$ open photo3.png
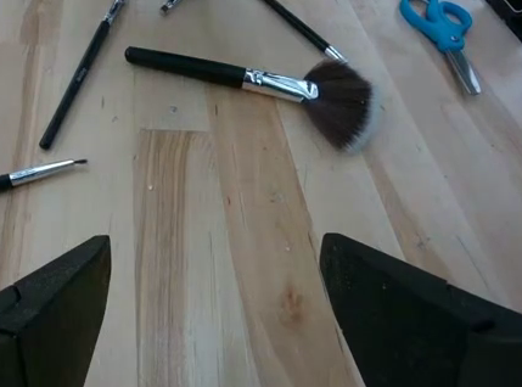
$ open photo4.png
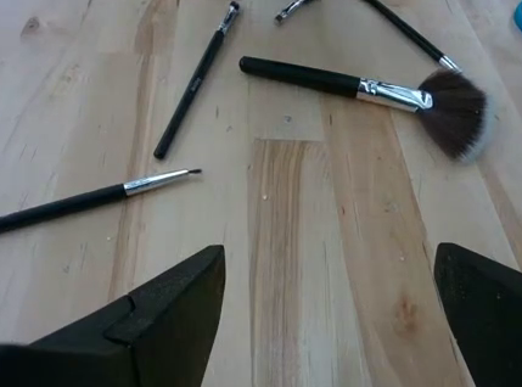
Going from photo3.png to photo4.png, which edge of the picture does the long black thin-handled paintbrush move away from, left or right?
Left
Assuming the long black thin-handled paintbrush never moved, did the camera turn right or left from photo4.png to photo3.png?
Right
